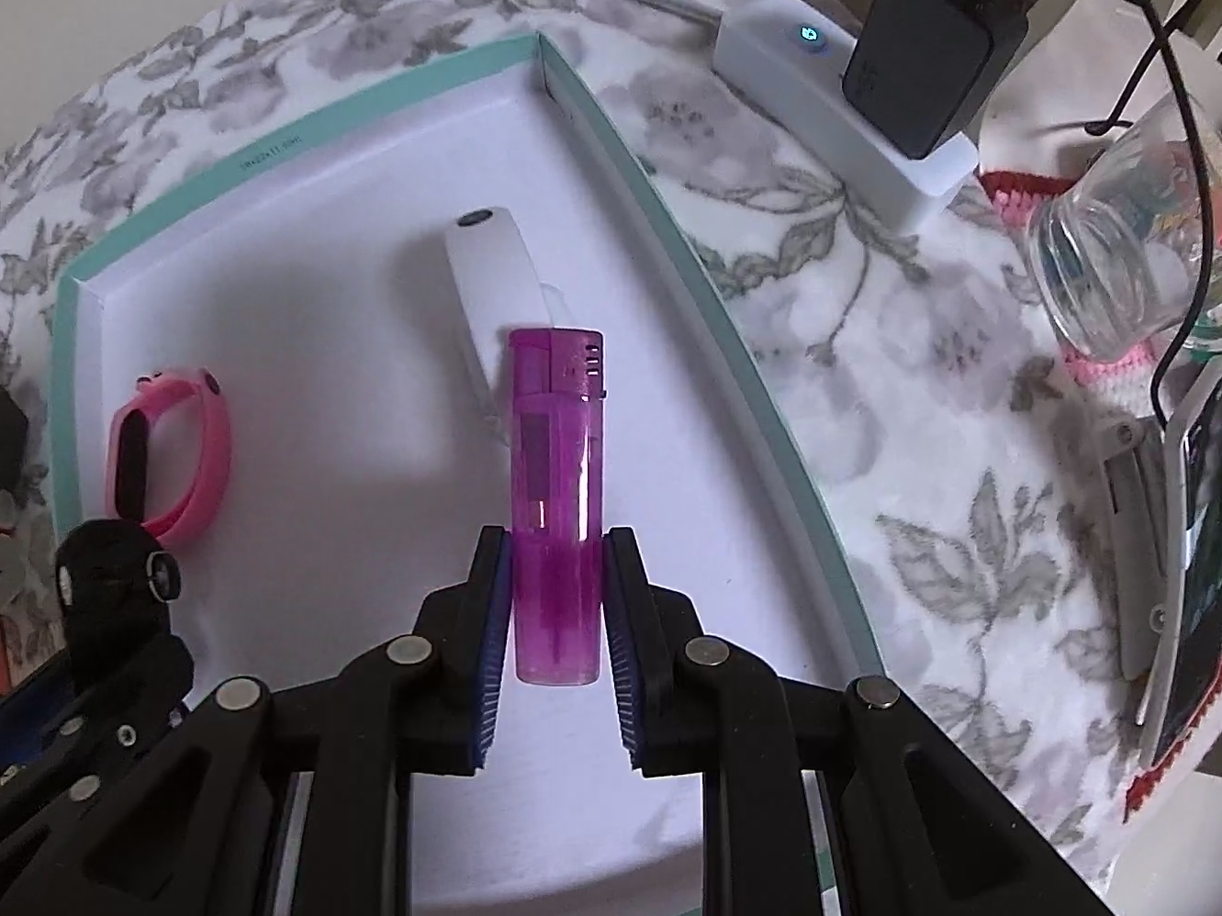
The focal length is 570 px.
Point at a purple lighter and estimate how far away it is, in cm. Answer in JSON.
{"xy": [557, 363], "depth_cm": 11.6}
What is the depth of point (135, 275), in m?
0.197
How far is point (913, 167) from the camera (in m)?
0.156
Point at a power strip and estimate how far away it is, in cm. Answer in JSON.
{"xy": [781, 52], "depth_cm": 17.5}
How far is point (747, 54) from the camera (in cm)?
18.6
